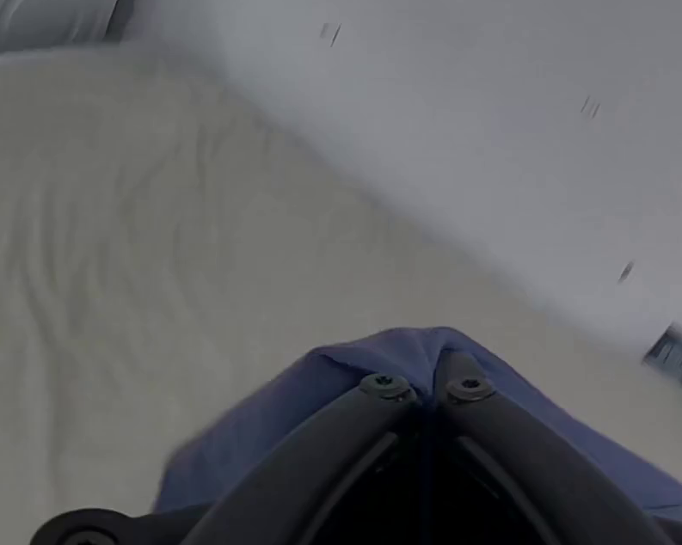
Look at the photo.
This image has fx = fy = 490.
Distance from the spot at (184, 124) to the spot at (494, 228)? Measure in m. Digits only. 0.783
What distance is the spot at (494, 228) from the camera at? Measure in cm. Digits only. 120.4
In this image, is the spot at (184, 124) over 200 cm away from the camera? No
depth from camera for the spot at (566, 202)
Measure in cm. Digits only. 111.5
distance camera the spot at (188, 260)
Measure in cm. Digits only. 70.3
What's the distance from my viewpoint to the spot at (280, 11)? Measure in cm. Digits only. 114.3
